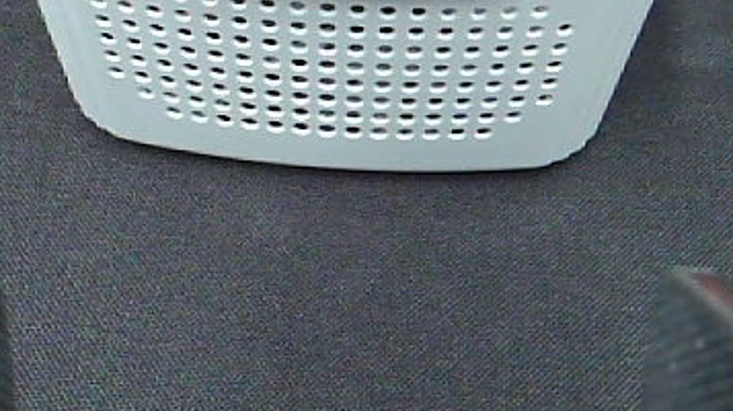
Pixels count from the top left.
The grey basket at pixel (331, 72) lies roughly 25cm from the fingertips.
